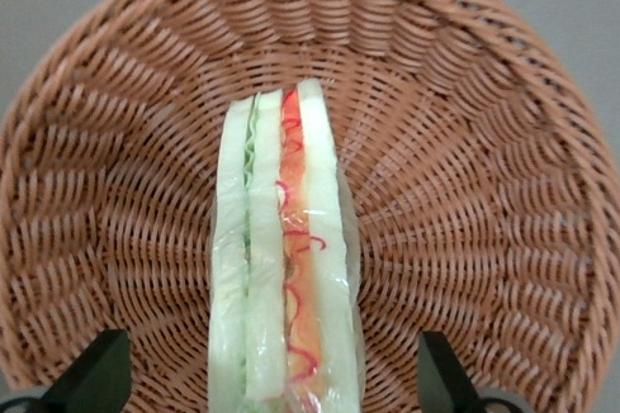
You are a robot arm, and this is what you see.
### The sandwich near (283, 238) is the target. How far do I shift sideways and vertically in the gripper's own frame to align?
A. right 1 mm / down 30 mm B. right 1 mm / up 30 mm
B

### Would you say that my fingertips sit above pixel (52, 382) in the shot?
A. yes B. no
A

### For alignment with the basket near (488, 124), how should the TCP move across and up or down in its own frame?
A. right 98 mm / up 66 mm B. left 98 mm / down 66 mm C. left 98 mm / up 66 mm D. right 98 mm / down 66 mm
A

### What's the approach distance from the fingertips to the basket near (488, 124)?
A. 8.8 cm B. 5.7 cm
A

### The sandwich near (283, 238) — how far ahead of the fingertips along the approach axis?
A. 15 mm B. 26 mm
A

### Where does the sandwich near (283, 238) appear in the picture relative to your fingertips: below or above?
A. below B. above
B

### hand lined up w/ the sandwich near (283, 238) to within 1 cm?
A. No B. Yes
A

